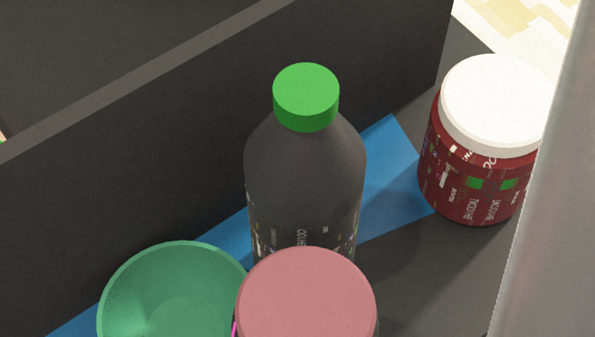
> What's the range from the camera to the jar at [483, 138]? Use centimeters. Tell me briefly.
Depth: 45.4 cm.
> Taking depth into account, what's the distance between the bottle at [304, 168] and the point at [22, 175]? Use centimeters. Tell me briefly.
approx 13.2 cm
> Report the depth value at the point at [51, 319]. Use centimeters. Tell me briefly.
Roughly 48.2 cm from the viewpoint.
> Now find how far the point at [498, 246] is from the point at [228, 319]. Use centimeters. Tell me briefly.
My estimate is 18.2 cm.
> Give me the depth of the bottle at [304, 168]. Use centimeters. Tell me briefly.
Its depth is about 37.7 cm.
